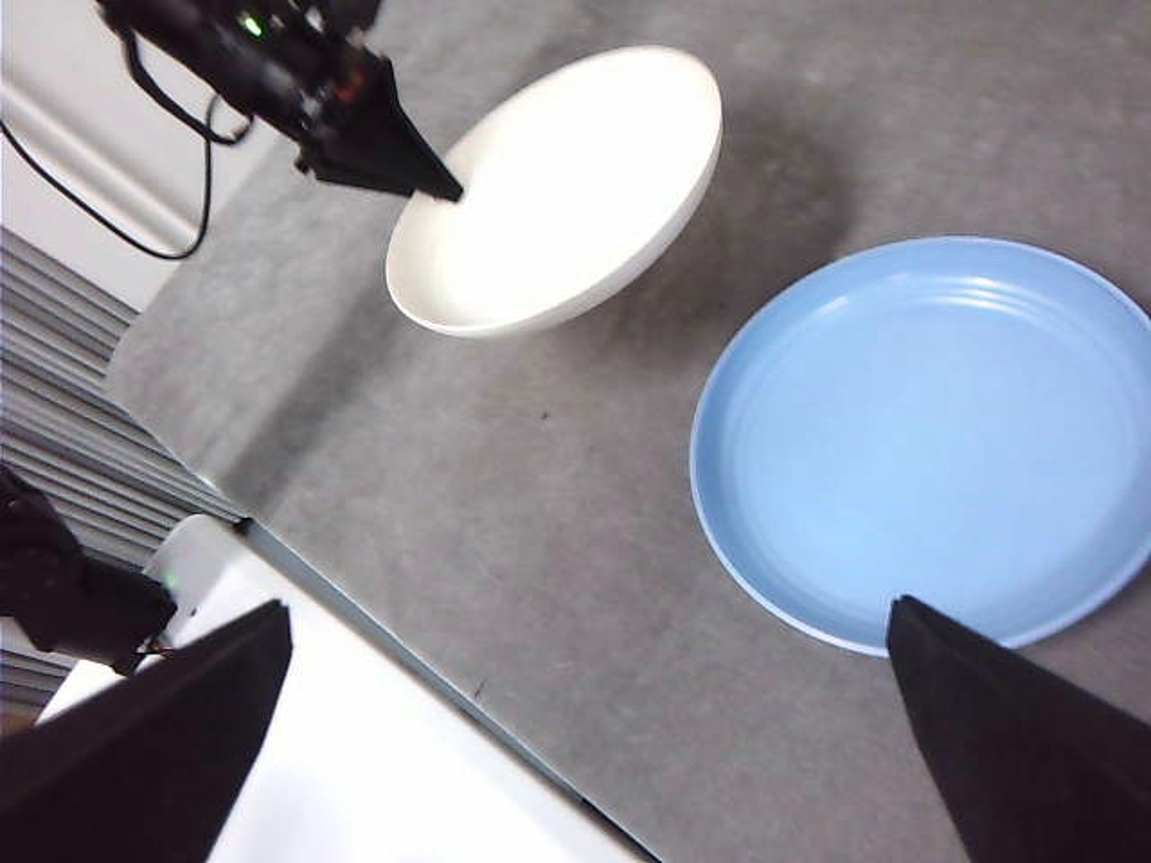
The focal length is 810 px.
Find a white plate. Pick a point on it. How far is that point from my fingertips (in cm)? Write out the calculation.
Where the fingertips would meet: at (596, 623), depth ≈ 12.3 cm
White plate: at (585, 171), depth ≈ 44.6 cm
Forward = object depth - fingertip depth = 44.6 - 12.3 = 32.3 cm
Right of the fingertips ≈ -0.4 cm
Down from the fingertips ≈ -17.1 cm
Distance = √(forward² + right² + down²) = √(32.3² + (-0.4)² + (-17.1)²) = 36.5 cm
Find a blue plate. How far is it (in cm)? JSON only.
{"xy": [925, 423], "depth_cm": 36.7}
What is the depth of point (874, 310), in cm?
39.9
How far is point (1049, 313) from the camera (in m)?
0.358
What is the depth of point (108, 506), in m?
1.382
